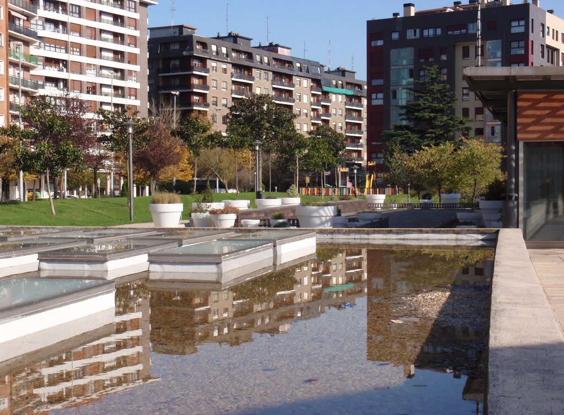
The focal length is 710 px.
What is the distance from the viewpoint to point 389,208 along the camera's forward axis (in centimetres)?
4725

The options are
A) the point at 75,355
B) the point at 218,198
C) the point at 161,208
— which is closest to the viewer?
the point at 75,355

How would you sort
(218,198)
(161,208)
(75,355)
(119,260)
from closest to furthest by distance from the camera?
(75,355) < (119,260) < (161,208) < (218,198)

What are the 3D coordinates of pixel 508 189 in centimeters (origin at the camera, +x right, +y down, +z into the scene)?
(528, -41, 1659)

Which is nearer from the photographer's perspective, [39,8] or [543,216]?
[543,216]

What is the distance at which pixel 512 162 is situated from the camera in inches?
652

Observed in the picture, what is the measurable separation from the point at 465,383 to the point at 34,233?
1495 cm

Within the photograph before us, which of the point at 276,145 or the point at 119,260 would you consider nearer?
the point at 119,260

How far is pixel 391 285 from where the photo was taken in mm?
11406

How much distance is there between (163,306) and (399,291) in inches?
140

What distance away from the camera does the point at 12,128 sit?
3391 centimetres

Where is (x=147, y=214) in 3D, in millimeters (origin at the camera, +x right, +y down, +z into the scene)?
(-6572, 351, 34844)

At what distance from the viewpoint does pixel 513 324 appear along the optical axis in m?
5.70

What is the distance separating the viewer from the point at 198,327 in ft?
27.1

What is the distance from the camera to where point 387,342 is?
739 centimetres

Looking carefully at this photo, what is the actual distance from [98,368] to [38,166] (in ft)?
89.7

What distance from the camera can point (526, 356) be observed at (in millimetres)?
4668

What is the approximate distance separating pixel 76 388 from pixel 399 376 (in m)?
2.71

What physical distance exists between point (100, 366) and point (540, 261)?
9.25m

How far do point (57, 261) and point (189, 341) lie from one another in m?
6.22

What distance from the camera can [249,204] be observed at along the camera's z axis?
3950 cm

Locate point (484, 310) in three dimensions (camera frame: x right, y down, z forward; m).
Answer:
(2.59, 1.31, 9.09)

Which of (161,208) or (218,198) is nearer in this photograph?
(161,208)
